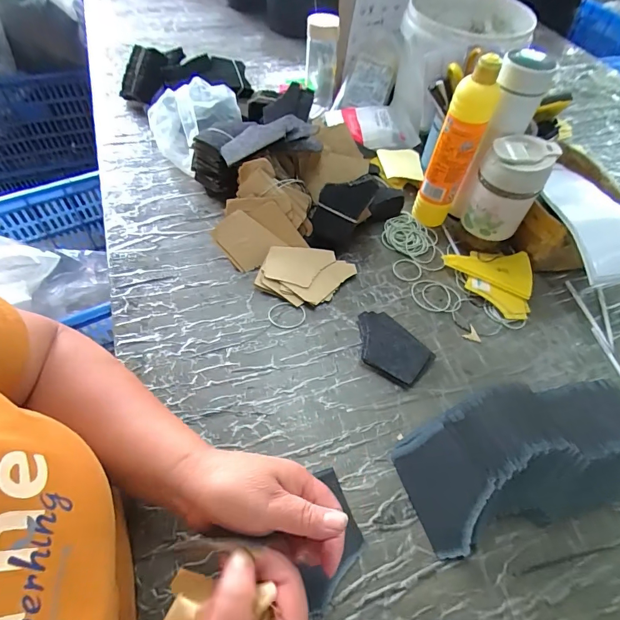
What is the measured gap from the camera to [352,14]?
697 mm

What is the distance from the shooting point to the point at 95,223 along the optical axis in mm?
980

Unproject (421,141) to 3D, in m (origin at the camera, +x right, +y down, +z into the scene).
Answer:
(0.206, -0.311, 0.712)

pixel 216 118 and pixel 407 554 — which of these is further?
pixel 216 118

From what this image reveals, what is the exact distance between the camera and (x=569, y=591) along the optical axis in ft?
1.137

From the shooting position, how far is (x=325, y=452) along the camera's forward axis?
0.405m

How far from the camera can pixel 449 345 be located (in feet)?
1.621

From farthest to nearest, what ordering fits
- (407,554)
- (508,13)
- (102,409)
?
(508,13) > (407,554) > (102,409)

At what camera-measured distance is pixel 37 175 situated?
133.5 cm

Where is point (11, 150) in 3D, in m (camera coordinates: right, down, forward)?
(-0.966, -0.515, 1.251)

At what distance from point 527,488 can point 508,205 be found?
0.344 metres

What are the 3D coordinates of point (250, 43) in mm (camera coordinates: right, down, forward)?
(-149, -670, 970)

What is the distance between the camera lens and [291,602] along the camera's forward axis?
0.244 m

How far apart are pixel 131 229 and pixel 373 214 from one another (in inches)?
14.22

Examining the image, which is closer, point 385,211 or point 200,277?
point 200,277

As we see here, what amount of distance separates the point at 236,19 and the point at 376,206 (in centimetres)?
80.0

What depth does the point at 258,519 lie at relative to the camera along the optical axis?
263 millimetres

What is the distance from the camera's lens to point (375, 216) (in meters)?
0.599

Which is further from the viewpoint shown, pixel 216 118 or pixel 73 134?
pixel 73 134

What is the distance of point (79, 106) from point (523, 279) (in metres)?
1.364

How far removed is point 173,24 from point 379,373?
101.9 centimetres

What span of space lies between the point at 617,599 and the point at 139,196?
745 mm

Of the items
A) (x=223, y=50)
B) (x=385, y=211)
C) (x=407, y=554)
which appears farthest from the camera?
(x=223, y=50)
